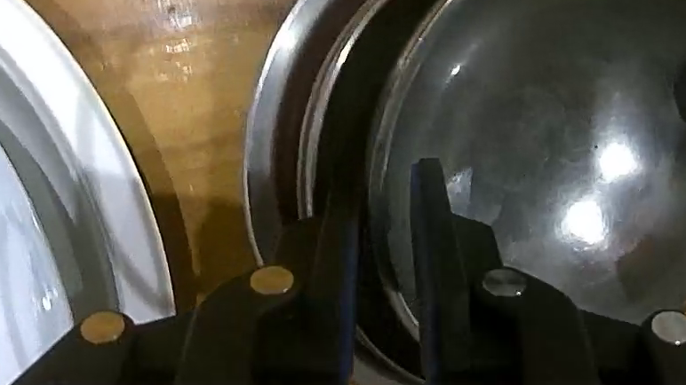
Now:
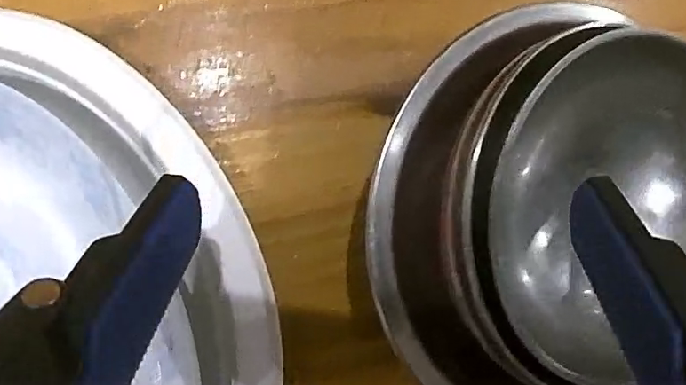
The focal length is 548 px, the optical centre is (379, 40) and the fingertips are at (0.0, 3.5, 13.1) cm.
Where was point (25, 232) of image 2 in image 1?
out of view
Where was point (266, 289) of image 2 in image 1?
[149, 225]
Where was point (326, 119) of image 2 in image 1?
[223, 33]
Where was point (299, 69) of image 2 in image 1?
out of view
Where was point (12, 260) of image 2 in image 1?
out of view
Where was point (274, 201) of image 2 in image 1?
[164, 128]
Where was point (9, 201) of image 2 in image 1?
out of view
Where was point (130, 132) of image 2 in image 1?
[3, 56]
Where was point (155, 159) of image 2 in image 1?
[28, 83]
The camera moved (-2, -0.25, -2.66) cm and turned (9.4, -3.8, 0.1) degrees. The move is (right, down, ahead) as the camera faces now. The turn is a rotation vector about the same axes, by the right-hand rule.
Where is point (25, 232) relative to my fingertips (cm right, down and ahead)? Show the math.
In image 1: out of view, so can't triangulate
Estimated depth ≈ 14.8 cm
Right of the camera ≈ -11.9 cm
Down from the camera ≈ 6.5 cm
From the fingertips = (right, down, depth) - fingertips = (-11.9, 6.5, 14.8) - (0.0, 3.5, 13.1) = (-11.9, 3.0, 1.7) cm
Between the fingers? no
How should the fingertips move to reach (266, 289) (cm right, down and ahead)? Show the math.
In image 1: (149, 225)
Lens distortion: too large to triangulate
Estimated depth ≈ 16.2 cm
Right of the camera ≈ -3.7 cm
Down from the camera ≈ 8.1 cm
From the fingertips = (right, down, depth) - fingertips = (-3.7, 8.1, 16.2) - (0.0, 3.5, 13.1) = (-3.7, 4.6, 3.1) cm
Between the fingers? no
